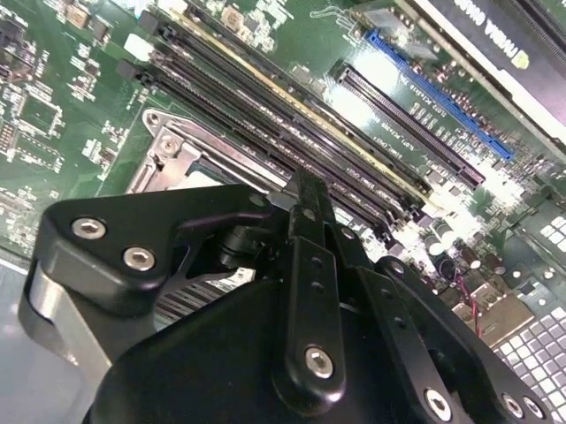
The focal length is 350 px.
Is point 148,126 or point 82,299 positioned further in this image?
point 148,126

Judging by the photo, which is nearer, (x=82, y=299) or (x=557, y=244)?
(x=82, y=299)

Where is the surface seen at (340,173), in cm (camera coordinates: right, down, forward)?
(3.0, -1.9, 17.7)

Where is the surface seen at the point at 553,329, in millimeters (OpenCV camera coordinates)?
(135, 59, 172)

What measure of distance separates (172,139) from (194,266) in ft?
0.278

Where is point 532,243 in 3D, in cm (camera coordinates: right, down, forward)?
(13.2, 1.8, 18.2)

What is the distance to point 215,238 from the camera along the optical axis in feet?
0.351

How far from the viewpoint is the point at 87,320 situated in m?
0.066

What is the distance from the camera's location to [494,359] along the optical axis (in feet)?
0.295

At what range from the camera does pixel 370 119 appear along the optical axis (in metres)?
0.167

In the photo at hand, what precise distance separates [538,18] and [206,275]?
0.161m

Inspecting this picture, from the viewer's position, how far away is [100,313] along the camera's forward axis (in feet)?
0.223

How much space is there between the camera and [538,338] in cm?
17.5

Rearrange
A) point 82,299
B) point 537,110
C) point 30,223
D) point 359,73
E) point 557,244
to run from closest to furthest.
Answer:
point 82,299 → point 537,110 → point 359,73 → point 557,244 → point 30,223

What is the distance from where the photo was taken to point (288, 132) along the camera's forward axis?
0.551 ft

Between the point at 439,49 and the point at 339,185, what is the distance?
97 millimetres

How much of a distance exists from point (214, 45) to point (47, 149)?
10.1 centimetres

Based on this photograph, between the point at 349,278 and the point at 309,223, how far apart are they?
0.076 ft

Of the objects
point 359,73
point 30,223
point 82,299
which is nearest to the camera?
point 82,299

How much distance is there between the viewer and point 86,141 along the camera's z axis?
17.2 centimetres

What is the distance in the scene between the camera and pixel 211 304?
7.5 cm

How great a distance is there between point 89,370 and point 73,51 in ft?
0.470

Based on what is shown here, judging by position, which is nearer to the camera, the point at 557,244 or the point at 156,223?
the point at 156,223
